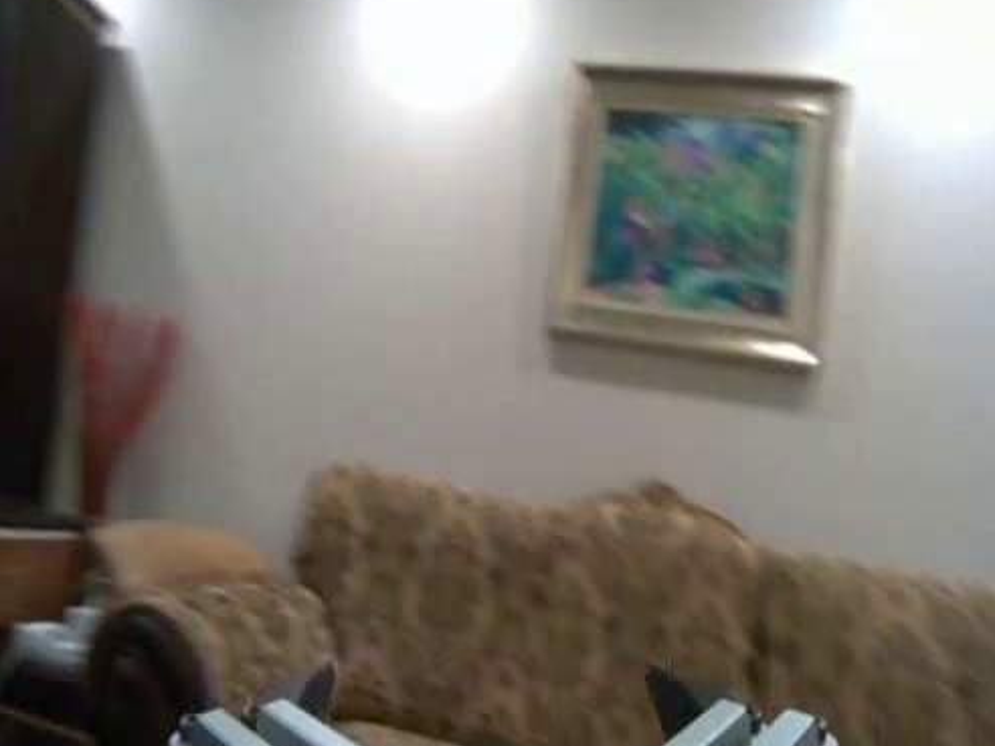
Q: How broad is the framed painting? Measure in m.
A: About 0.78 m.
Q: What's the distance to the patterned sofa from the camera position? Measure in m.
A: 1.71 m from the camera.
Q: how far apart the framed painting and the patterned sofa
Measure in m.
A: About 0.96 m, straight-line.
Q: Estimate how far from the lens the framed painting is. Measure in m.
A: 2.03 m, roughly.
